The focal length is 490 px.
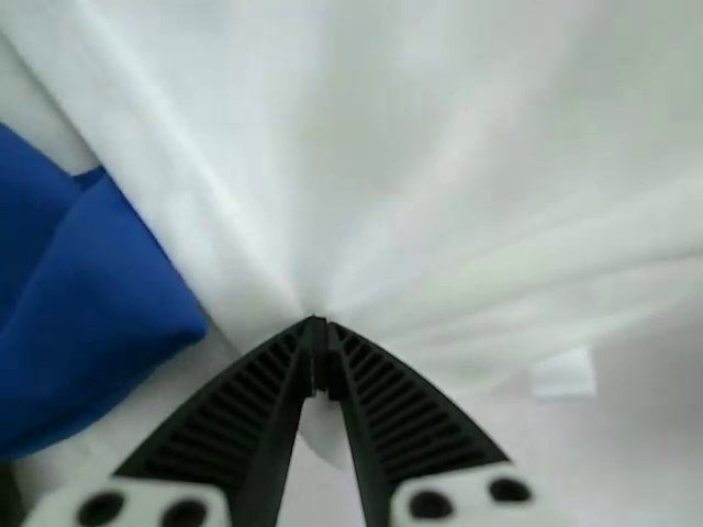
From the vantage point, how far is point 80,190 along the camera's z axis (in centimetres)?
11.6

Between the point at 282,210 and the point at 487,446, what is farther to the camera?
the point at 282,210

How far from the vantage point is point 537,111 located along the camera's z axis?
0.369 feet

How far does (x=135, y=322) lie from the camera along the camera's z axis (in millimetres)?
118

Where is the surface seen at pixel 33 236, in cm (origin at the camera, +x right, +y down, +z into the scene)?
(-7.4, -0.6, 11.5)

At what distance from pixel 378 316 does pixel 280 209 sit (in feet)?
0.122

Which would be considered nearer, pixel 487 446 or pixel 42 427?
pixel 487 446

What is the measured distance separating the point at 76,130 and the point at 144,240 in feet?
0.094

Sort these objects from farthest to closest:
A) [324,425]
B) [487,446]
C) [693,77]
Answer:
[324,425]
[693,77]
[487,446]

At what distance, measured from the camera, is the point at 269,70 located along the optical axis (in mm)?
110

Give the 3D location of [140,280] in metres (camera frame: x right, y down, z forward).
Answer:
(-0.050, 0.004, 0.118)

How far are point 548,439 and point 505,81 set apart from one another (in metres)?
0.096

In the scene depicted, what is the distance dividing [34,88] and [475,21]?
3.78 inches

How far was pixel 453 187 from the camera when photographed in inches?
4.71

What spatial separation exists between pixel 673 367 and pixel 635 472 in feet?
0.117

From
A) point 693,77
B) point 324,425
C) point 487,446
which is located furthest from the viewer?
point 324,425

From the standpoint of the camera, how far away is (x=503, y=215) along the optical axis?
0.122 meters

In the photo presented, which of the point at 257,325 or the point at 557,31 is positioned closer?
the point at 557,31

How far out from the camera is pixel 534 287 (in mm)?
125

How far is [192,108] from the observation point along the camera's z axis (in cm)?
11.4

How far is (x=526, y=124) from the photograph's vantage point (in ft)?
0.373

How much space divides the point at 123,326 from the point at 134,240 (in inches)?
0.81

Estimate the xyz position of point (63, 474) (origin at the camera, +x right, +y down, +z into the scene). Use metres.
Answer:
(-0.087, 0.064, 0.150)
